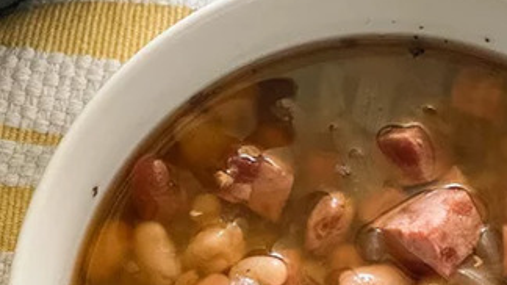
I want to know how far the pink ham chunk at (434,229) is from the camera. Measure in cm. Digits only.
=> 37.1
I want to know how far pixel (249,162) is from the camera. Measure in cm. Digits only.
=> 37.9
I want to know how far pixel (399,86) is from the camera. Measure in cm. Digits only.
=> 38.6
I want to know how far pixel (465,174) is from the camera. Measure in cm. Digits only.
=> 38.4
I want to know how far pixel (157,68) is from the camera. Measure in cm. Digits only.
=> 36.7
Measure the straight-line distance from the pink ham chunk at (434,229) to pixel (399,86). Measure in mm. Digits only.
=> 34
